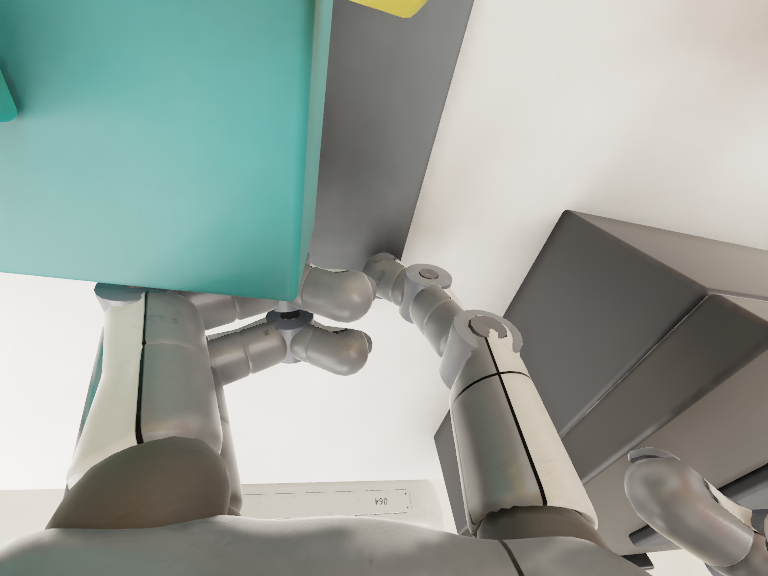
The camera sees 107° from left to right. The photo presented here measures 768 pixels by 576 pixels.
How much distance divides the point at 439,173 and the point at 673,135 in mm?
99

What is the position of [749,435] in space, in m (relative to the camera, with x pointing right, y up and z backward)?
(0.126, -0.051, -0.099)

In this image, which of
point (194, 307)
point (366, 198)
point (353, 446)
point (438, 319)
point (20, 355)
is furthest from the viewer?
point (353, 446)

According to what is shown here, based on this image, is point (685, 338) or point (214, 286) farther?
point (685, 338)

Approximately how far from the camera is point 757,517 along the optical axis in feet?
0.218

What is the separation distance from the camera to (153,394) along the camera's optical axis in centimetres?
4.4

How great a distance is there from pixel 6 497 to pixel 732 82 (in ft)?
8.887

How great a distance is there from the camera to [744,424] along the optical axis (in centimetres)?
9.3

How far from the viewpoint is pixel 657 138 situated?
11.9 centimetres

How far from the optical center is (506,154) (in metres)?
0.116

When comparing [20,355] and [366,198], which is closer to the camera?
[366,198]

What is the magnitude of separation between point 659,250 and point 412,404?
165 mm

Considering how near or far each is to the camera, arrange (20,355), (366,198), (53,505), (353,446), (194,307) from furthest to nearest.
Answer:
1. (53,505)
2. (353,446)
3. (20,355)
4. (366,198)
5. (194,307)

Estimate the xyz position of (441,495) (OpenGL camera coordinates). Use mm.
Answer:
(380, -1372, -1899)

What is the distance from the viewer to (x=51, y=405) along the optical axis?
0.560 ft

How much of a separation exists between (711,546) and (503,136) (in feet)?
0.425

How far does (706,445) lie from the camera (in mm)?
100

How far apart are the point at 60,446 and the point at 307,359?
0.232 metres

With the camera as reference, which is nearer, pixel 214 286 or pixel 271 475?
pixel 214 286

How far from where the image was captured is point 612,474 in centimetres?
10.7

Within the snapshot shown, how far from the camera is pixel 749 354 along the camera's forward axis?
0.234 feet

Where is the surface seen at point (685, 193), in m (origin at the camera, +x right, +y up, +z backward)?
(0.142, 0.044, -0.135)

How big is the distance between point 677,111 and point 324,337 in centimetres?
16.2
